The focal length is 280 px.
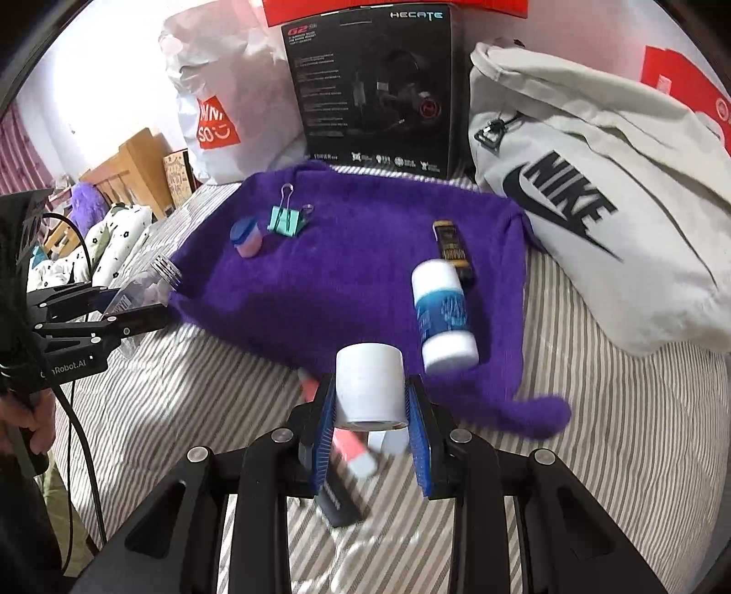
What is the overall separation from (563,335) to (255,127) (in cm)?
43.2

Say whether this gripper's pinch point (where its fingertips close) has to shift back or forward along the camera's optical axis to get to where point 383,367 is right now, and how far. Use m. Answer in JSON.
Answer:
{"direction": "back", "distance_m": 0.024}

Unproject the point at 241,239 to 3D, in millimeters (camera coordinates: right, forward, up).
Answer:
(-128, 250, 71)

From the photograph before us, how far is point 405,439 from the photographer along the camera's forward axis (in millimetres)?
150

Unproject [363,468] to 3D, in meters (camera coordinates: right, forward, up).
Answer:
(-0.005, 0.152, -0.096)

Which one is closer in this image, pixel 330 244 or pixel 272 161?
pixel 330 244

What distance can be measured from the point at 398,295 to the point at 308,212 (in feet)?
0.52

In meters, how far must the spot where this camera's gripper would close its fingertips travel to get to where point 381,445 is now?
0.05

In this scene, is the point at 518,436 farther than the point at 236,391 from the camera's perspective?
No

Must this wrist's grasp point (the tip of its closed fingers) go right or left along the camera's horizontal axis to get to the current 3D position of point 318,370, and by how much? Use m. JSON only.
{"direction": "left", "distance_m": 0.036}

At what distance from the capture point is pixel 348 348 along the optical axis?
0.11 metres

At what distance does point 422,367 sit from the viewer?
19.0cm

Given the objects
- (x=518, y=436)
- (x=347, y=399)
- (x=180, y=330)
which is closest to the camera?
(x=347, y=399)

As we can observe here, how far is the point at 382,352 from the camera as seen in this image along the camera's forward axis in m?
0.11

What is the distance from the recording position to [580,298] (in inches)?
8.35

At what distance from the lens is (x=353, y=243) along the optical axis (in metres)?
0.27

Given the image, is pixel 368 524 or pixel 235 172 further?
pixel 235 172

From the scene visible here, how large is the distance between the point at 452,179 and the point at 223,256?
0.30 m

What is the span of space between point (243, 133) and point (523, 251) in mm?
367

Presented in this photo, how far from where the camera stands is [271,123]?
0.31m

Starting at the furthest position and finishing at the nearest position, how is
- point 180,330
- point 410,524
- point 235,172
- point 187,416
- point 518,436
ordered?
point 235,172 → point 180,330 → point 187,416 → point 518,436 → point 410,524

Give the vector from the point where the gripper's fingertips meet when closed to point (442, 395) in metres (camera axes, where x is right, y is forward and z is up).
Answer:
(0.038, 0.017, -0.010)

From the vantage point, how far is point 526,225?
227 mm

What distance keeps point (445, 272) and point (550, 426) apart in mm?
126

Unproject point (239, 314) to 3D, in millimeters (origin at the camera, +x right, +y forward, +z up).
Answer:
(-119, 234, -3)

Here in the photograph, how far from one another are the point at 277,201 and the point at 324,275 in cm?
14.7

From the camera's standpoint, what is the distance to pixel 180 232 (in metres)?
0.34
